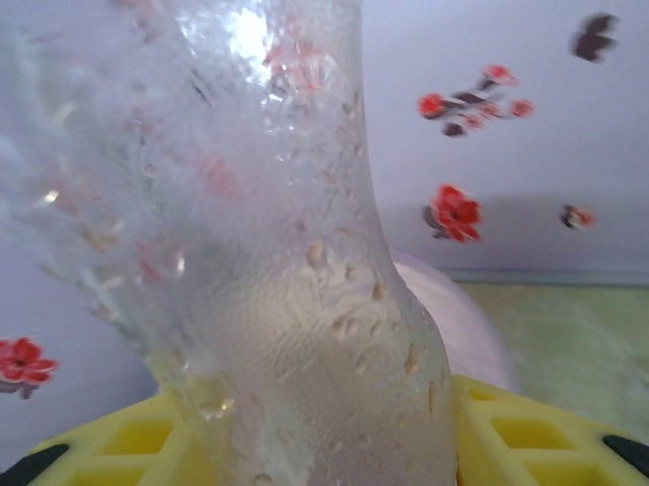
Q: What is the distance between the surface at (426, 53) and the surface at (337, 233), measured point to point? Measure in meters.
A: ~0.419 meters.
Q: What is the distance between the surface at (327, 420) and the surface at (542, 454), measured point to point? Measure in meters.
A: ~0.032 meters.
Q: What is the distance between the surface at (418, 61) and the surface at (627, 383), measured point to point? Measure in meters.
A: ~0.435 meters.
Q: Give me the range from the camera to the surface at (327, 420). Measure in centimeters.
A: ~6.3 centimeters.
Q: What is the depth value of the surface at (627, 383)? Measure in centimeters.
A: ~44.6 centimeters.
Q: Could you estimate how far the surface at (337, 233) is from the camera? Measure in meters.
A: ~0.070 meters.
